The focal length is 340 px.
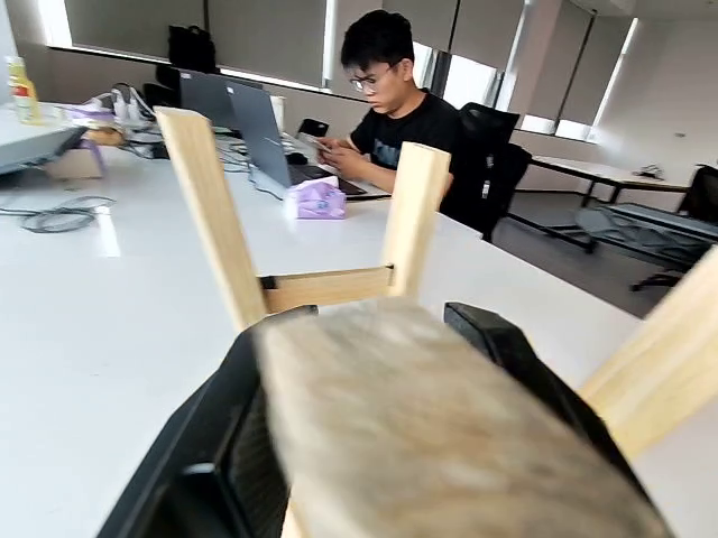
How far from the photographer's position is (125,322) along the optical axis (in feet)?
1.206

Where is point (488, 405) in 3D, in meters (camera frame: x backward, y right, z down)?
(-0.064, 0.022, 0.021)

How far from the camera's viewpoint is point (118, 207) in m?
0.638

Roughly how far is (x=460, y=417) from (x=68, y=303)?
477 millimetres

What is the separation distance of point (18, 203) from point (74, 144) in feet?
0.671

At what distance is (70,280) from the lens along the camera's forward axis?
0.418 m

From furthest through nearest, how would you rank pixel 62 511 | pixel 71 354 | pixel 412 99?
pixel 412 99, pixel 71 354, pixel 62 511

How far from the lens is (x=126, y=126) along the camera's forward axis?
1157mm

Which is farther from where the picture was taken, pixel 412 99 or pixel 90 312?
pixel 412 99

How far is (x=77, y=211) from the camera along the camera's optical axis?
0.587 meters

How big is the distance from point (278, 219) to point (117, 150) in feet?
2.169

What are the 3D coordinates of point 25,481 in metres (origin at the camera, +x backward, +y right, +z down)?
(-0.219, -0.228, 0.125)

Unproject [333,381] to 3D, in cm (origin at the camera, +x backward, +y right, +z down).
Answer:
(-6.7, -0.7, 1.8)

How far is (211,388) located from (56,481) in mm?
262

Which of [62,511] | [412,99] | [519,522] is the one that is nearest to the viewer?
[519,522]

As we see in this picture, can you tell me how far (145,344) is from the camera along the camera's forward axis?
343mm

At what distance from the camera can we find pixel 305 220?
29.31 inches

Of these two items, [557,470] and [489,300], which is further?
[489,300]

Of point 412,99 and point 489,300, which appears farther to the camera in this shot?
point 412,99

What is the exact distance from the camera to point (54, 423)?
0.257m

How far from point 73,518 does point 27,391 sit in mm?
133

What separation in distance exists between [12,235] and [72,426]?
41.3 cm

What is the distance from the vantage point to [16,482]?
217mm
